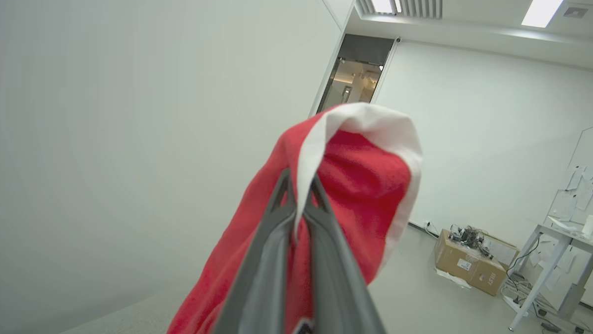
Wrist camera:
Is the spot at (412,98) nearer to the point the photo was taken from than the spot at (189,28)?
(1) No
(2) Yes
(1)

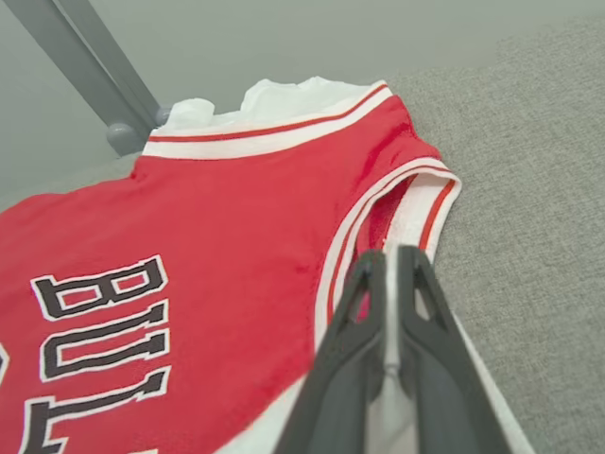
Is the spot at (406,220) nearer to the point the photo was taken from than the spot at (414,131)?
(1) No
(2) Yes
(2)

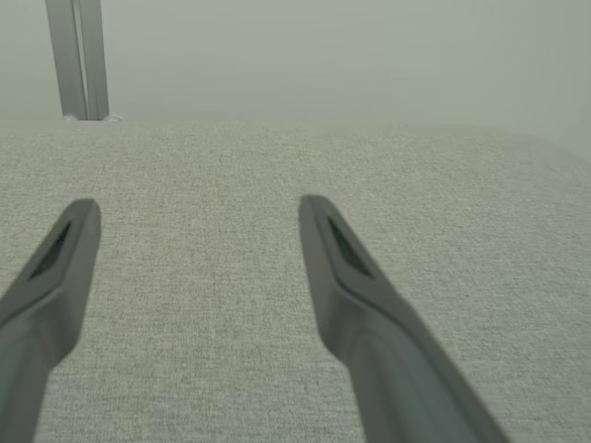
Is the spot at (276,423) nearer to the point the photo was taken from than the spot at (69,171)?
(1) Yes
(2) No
(1)

